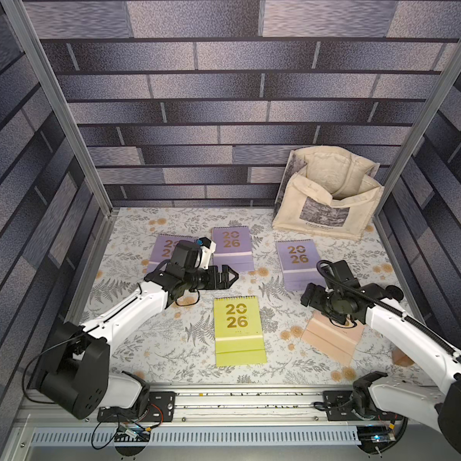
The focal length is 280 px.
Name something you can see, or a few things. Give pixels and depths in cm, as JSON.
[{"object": "cream canvas tote bag", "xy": [330, 190], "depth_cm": 115.1}]
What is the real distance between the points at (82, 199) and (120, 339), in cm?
76.5
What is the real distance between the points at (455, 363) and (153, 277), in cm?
56.8
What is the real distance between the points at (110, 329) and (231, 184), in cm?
83.4
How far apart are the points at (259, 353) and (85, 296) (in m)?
0.63
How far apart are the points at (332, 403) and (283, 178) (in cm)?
77.3
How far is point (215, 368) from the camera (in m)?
0.82
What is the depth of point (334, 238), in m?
1.13
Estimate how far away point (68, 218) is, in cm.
97.8
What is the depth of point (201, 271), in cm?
75.2
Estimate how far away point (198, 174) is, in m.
1.15
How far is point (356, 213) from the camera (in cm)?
101.7
